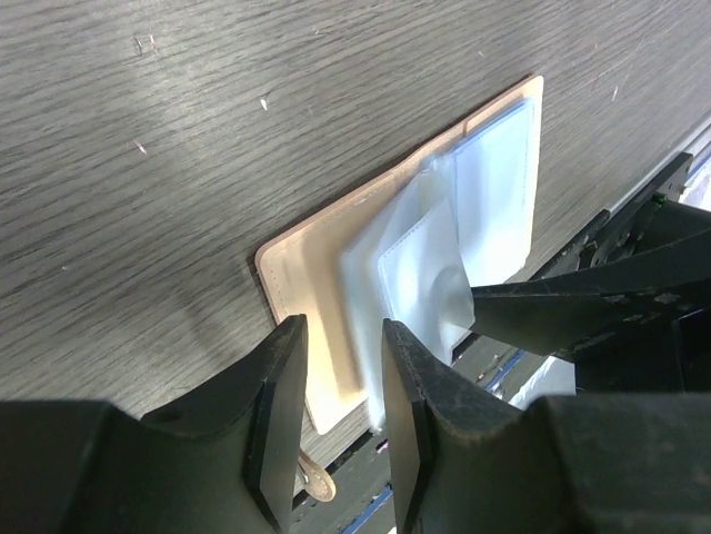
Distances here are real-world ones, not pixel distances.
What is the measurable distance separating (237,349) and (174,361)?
22 millimetres

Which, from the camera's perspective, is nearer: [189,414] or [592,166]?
[189,414]

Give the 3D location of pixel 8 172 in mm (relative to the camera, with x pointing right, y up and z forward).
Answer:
(-70, 19, 95)

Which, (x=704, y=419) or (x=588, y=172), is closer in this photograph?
(x=704, y=419)

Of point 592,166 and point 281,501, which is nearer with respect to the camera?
point 281,501

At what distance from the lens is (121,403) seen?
0.13 metres

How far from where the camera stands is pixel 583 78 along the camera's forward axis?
253 millimetres

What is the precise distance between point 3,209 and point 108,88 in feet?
0.11

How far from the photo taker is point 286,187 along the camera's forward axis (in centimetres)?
14.4

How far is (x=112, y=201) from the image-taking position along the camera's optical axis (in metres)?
0.11

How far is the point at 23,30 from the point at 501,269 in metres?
0.23

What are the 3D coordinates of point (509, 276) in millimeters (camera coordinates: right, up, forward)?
(89, -5, 278)

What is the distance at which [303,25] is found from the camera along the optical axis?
127 millimetres

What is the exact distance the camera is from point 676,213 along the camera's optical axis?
15.53 inches

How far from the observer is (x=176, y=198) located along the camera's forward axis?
0.12 meters

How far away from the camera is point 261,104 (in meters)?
0.13

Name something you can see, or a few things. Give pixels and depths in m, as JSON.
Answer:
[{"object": "grey wood-grain table", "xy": [81, 134], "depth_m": 0.101}]

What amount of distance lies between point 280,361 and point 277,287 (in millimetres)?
54
